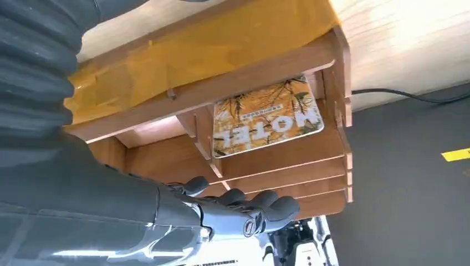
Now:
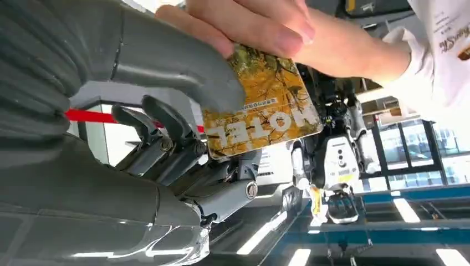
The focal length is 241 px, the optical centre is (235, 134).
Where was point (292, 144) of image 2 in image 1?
[265, 249]
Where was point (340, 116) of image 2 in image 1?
[306, 223]
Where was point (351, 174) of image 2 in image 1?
out of view
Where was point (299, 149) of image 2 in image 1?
[270, 255]
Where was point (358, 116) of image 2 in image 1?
[323, 222]
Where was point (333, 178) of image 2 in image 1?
out of view
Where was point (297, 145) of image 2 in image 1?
[269, 250]
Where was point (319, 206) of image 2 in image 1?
out of view
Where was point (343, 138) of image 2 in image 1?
[310, 244]
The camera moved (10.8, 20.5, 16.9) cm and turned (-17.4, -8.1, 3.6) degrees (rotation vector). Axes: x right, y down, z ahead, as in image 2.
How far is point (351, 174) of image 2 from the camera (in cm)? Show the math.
Match in image 1: out of view, so can't triangulate
Depth by eye ≈ 178.0 cm
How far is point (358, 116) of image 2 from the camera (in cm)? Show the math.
Match in image 1: (323, 222)
Lens distortion: small
Without the rotation = (323, 222) rotated by (17.4, 8.1, -3.6) degrees = (361, 141)
Disparity in y = 141 − 116 = 25 px
Pixels from centre = 141 − 134 = 7 px
Depth = (focal length × move down − pixels from centre × move ahead) ÷ disparity = (241 × 20.5 − 7 × 16.9) ÷ 25 = (4940.5 − 118.3) ÷ 25 = 4822.2 ÷ 25 = 192.9 cm
